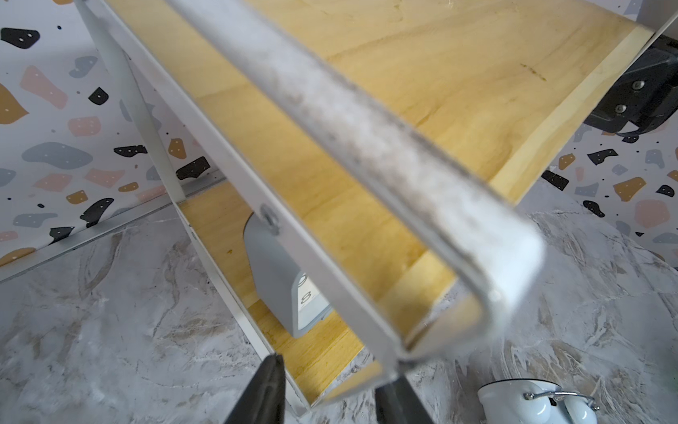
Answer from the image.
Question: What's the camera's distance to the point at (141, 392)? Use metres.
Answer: 0.289 metres

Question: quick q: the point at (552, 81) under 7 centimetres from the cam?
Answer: nope

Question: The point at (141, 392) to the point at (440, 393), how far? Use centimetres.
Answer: 35.4 centimetres

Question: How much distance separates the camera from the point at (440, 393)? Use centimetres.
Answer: 34.9 centimetres

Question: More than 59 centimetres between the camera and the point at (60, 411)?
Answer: nope

